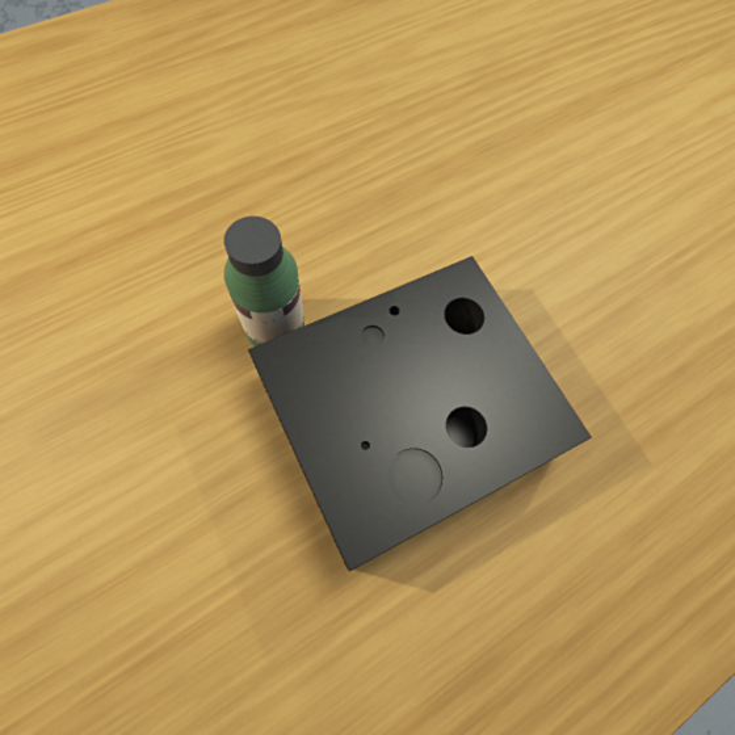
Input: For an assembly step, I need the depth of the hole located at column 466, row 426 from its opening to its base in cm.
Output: 3
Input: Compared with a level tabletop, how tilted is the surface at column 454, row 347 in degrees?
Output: 0
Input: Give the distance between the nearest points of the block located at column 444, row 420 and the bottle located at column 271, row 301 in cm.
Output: 1
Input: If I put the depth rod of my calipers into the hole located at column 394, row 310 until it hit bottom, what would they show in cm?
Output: 1
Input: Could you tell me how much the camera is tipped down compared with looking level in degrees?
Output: 69
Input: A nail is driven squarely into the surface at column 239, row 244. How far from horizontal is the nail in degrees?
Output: 90
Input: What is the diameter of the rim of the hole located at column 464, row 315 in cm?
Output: 3
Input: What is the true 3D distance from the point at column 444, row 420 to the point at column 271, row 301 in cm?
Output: 12
